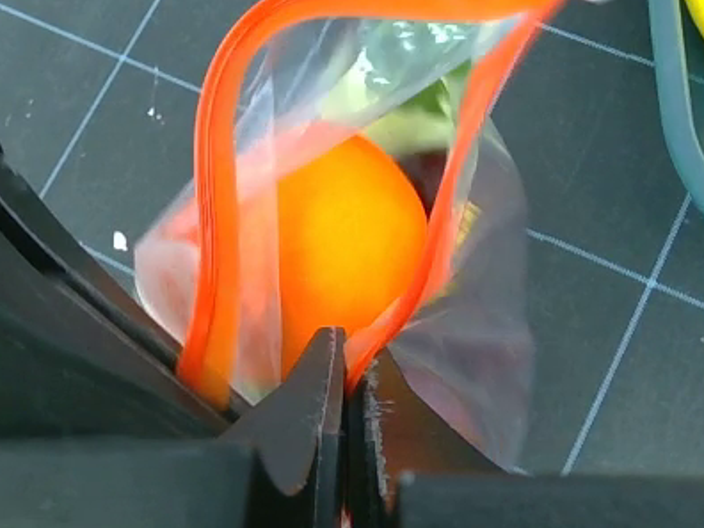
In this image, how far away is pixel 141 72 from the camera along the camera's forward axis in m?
0.405

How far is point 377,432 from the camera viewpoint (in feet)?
0.291

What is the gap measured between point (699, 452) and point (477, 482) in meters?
0.326

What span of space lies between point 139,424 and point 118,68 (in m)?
0.340

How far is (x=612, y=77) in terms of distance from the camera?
35.9cm

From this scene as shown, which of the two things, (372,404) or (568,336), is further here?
(568,336)

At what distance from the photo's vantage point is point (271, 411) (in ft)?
0.318

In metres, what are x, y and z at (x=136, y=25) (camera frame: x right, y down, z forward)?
(-0.128, -0.141, 0.413)

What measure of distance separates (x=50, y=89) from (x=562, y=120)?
0.294m

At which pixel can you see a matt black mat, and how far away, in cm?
(0, 4), 43.3 cm

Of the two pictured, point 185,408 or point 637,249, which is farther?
point 637,249

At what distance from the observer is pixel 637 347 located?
327mm

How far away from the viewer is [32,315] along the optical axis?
96mm

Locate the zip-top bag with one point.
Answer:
(493,313)

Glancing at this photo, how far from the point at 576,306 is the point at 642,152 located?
8.6cm

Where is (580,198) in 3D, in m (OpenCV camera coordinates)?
(0.115, -0.033, 0.347)

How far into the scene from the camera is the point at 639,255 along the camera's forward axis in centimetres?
33.7

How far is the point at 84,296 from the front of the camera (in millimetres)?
111

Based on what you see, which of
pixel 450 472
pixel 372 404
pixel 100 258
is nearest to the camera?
pixel 450 472
